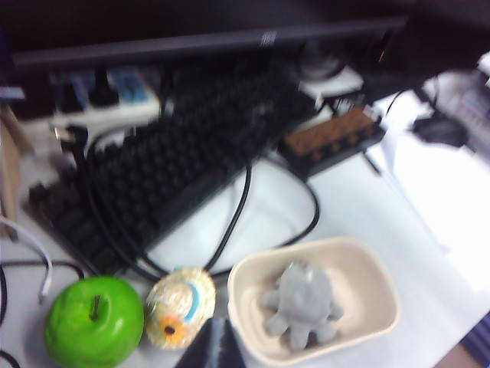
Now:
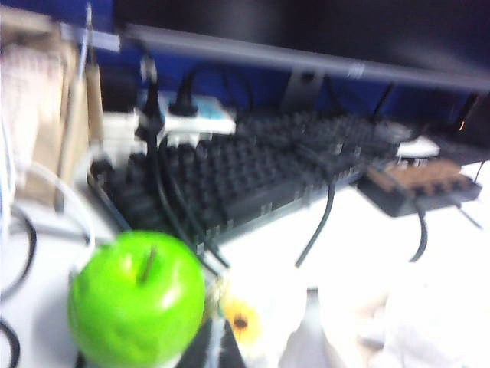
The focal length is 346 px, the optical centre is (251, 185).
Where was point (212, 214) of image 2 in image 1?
[145, 224]
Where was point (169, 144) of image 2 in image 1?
[96, 152]
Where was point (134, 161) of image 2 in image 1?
[66, 179]
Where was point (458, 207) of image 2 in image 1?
[364, 152]
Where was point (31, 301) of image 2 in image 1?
[16, 326]
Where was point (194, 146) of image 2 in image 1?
[121, 145]
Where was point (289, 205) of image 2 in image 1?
[214, 192]
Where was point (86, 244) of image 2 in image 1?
[47, 268]
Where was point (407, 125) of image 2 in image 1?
[334, 54]
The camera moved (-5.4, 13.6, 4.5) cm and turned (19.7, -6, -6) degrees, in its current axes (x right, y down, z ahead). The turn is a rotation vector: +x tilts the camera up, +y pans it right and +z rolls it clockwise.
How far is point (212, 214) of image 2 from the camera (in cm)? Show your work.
Match in image 1: (145, 224)
Lens distortion: small
Corrected for the turn = (145, 224) rotated by (-19.7, 6, 6) degrees = (165, 341)
Parallax in y = 341 - 214 = 127 px
Pixels from centre = 341 - 185 = 156 px
Depth = (focal length · move down - pixels from centre · move ahead) / parallax = (346 · 13.6 - 156 · 4.5) / 127 = (4705.6 - 702) / 127 = 4003.6 / 127 = 31.5 cm
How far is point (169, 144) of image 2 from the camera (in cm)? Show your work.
Match in image 1: (96, 152)
Lens distortion: small
Corrected for the turn = (96, 152) rotated by (-19.7, 6, 6) degrees = (133, 258)
Parallax in y = 258 - 144 = 114 px
Pixels from centre = 258 - 185 = 73 px
Depth = (focal length · move down - pixels from centre · move ahead) / parallax = (346 · 13.6 - 73 · 4.5) / 114 = (4705.6 - 328.5) / 114 = 4377.1 / 114 = 38.4 cm
